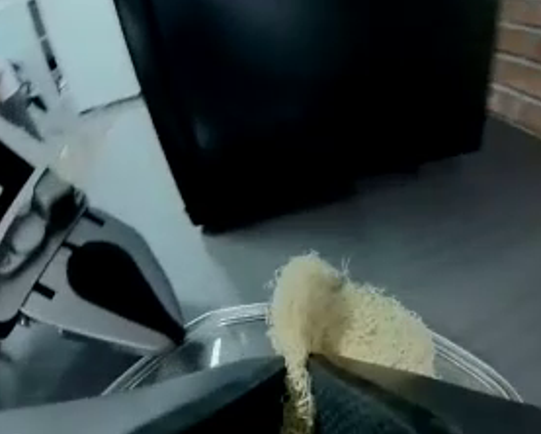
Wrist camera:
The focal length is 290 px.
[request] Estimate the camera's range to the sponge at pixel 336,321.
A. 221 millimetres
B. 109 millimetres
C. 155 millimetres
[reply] B
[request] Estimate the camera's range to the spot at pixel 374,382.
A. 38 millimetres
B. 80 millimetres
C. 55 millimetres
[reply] B
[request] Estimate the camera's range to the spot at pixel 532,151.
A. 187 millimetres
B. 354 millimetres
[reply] B
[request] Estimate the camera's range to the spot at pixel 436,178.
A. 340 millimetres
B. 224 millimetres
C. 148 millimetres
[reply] A
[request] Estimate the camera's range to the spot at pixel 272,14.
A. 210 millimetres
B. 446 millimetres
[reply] A
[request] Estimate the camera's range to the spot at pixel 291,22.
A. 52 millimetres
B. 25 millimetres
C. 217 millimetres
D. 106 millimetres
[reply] C
